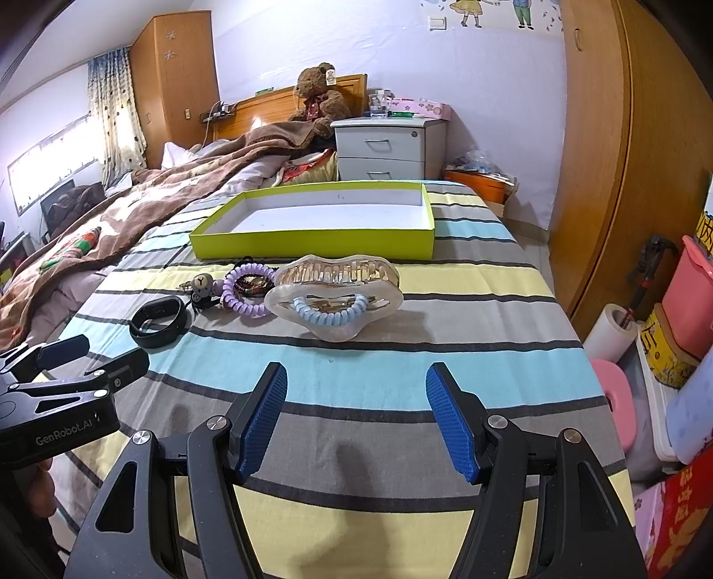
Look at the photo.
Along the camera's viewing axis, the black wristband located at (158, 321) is 21.7 centimeters out.
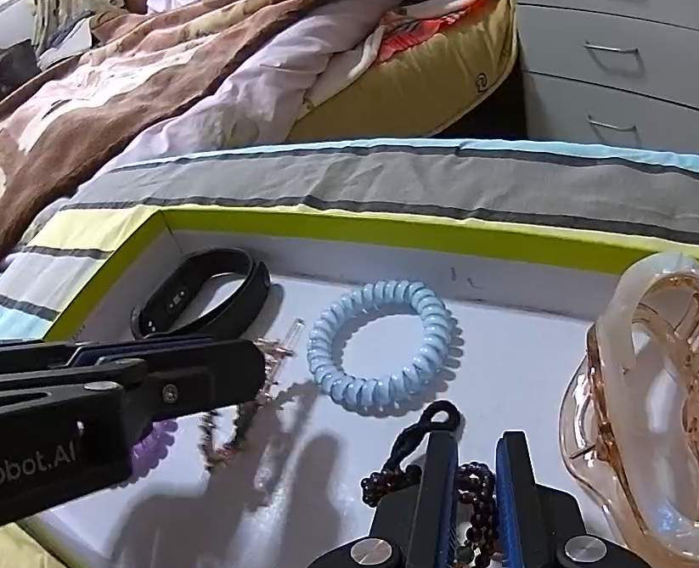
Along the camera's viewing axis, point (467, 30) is 83.6 centimeters out.
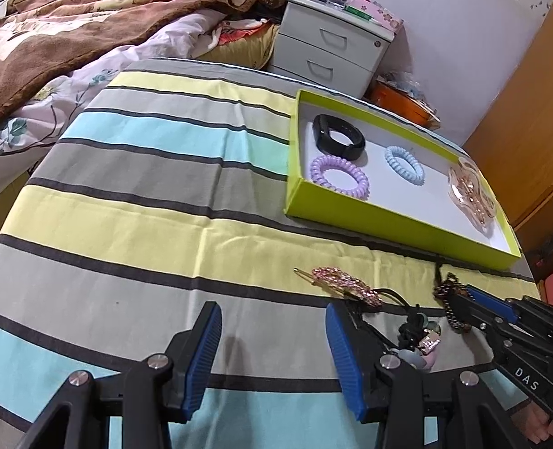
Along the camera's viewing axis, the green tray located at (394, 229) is 19.6 centimeters out.
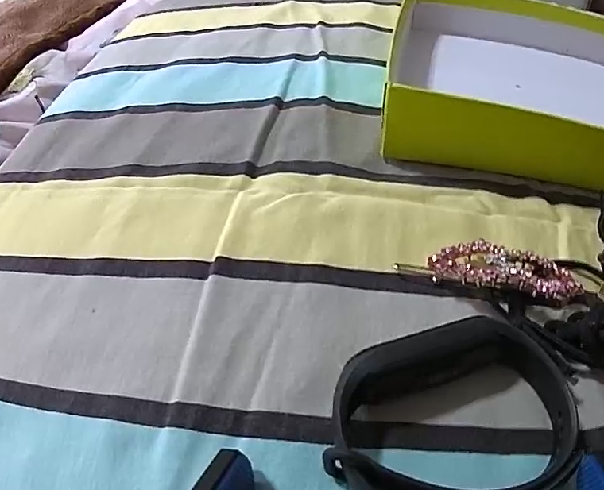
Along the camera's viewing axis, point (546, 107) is 21.9 centimeters out.
